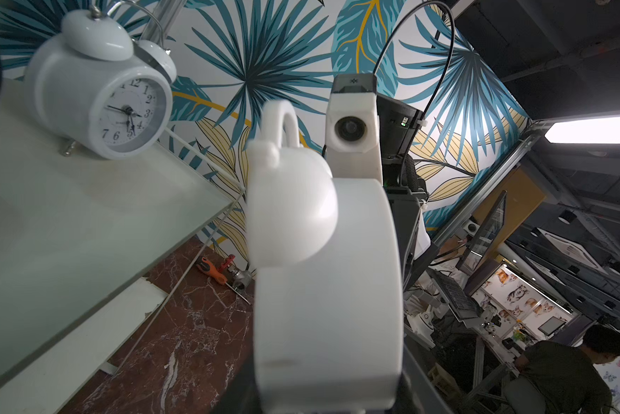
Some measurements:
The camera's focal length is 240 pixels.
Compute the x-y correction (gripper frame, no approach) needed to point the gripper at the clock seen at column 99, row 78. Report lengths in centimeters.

left by 15.9 and up by 8.6

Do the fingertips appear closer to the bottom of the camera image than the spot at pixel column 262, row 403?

no

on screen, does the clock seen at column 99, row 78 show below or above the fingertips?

above

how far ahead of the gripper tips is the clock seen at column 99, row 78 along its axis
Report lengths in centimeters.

12.1

